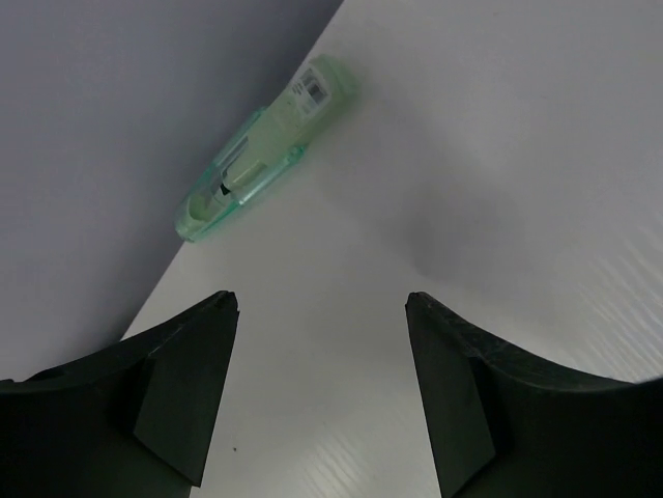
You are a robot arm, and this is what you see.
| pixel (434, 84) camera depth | 6 inches |
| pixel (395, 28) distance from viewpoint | 6 inches |
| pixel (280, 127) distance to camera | 7 inches |
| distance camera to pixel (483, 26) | 5 inches |
